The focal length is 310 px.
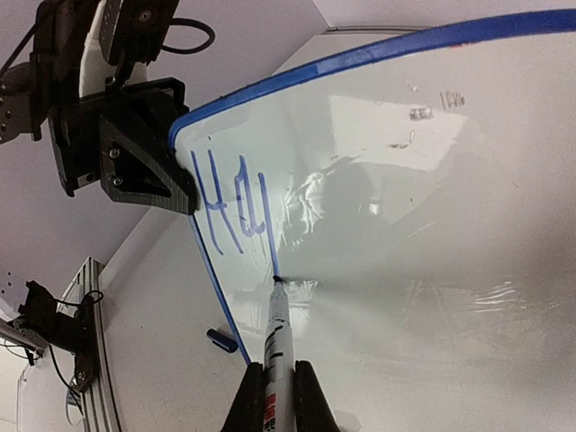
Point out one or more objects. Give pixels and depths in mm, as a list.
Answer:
- slim marker pen [277,333]: 108 mm

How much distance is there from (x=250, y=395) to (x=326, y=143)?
3.20 inches

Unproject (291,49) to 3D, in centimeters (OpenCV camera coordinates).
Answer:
(2.2, -36.7, 61.1)

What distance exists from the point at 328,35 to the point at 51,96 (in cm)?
53.7

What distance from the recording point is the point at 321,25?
61.5cm

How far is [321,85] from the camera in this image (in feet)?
0.307

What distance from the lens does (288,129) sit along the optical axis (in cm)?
10.9

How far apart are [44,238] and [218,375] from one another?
19.84 inches

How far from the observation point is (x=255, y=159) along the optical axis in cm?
12.4

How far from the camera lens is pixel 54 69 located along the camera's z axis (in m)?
0.182

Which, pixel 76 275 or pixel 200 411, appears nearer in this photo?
pixel 200 411

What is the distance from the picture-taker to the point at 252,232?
0.471 ft

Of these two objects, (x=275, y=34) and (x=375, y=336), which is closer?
(x=375, y=336)

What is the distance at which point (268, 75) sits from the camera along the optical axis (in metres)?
0.618

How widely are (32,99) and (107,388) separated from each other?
401 mm

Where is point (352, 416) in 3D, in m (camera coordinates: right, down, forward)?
(0.052, 0.145, 0.189)

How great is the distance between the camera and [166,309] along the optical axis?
1.265ft

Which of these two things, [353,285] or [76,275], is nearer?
[353,285]
